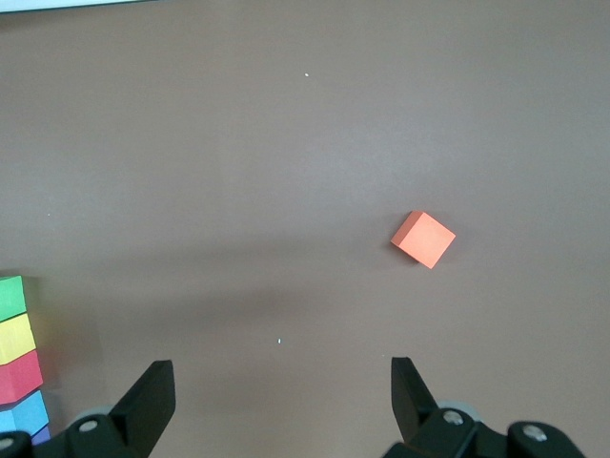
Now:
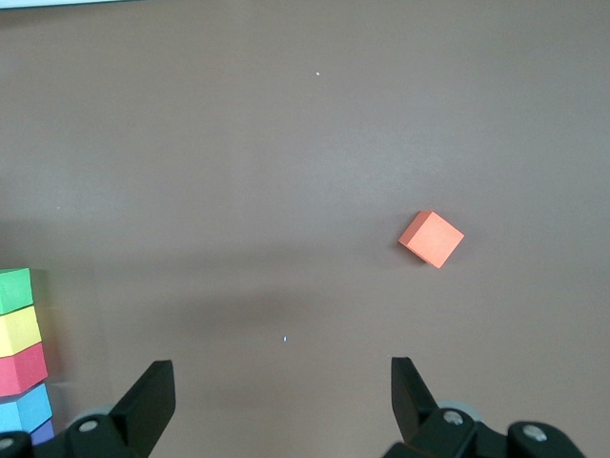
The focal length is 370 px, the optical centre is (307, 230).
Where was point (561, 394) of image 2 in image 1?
[554, 389]
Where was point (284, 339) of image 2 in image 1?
[279, 341]
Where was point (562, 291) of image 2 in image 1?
[554, 288]
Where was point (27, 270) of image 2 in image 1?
[19, 278]
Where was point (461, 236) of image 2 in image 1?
[453, 236]
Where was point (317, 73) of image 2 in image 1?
[306, 74]
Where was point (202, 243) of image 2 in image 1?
[195, 248]
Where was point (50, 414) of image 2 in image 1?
[46, 421]
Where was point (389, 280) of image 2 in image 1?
[382, 280]
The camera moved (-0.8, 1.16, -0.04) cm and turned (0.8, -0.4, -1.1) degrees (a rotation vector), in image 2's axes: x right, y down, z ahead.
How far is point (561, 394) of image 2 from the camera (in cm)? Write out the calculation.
Same point in image 1: (554, 389)
Lens distortion: small
Without the rotation = (554, 389) rotated by (-0.8, 0.4, 1.1) degrees = (556, 401)
Disparity in y = 401 − 394 = 7 px, too small to triangulate
Estimated depth ≈ 60.2 cm
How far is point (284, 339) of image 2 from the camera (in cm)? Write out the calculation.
Same point in image 1: (279, 341)
Lens distortion: small
Without the rotation = (279, 341) rotated by (-0.8, 0.4, 1.1) degrees = (279, 346)
Disparity in y = 346 − 339 = 7 px, too small to triangulate
Estimated depth ≈ 60.8 cm
